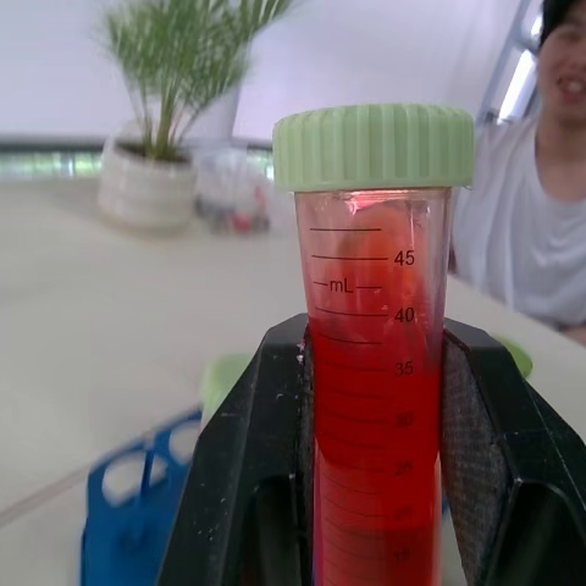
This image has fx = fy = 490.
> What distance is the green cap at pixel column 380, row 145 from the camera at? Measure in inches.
The camera is 2.8 inches from the green cap at pixel column 380, row 145.
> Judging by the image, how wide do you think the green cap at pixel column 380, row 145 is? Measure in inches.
Looks like 0.5 inches.
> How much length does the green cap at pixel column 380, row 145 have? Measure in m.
Roughly 0.033 meters at its longest.
